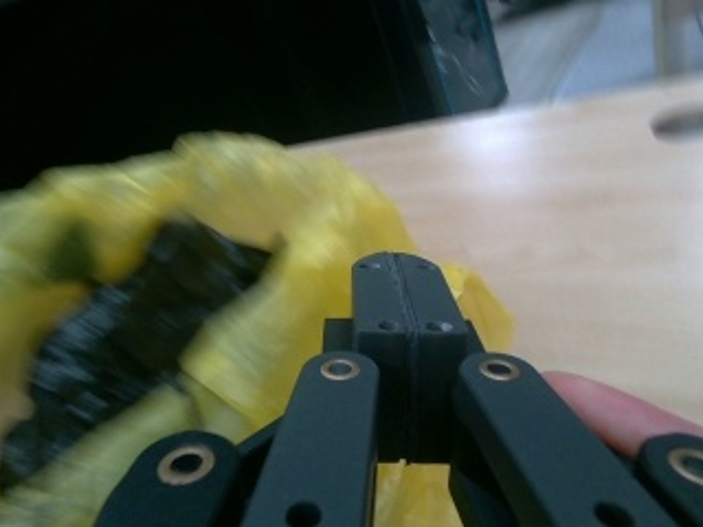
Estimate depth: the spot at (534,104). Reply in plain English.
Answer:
From the lens, the spot at (534,104) is about 80.8 inches away.
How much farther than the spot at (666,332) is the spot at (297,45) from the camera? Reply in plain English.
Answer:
The additional distance from the camera to the spot at (297,45), beyond the spot at (666,332), is 47.1 inches.
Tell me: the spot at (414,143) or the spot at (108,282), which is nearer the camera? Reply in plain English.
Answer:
Measured from the camera, the closer of the spot at (414,143) and the spot at (108,282) is the spot at (108,282).
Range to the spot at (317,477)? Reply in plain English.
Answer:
The camera is separated from the spot at (317,477) by 2.1 inches.
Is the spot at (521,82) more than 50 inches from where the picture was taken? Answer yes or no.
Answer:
yes
